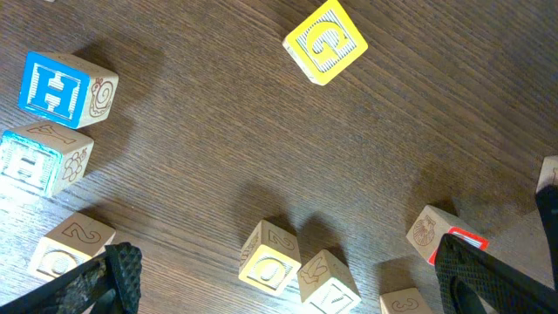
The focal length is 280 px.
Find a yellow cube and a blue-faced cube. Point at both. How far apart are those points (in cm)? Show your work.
Yellow cube: pixel (324, 44), depth: about 13.9 cm
Blue-faced cube: pixel (45, 151), depth: about 14.9 cm
Offset across the image: about 15.6 cm
Depth offset = 14.9 - 13.9 = 1.0 cm
Distance = sqrt(offset across the image^2 + depth offset^2) = sqrt(15.6^2 + 1.0^2) = 15.6 cm
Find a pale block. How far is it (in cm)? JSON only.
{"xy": [76, 240], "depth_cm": 17.3}
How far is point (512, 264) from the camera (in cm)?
22.3
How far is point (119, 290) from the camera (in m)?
0.079
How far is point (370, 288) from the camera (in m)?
0.224
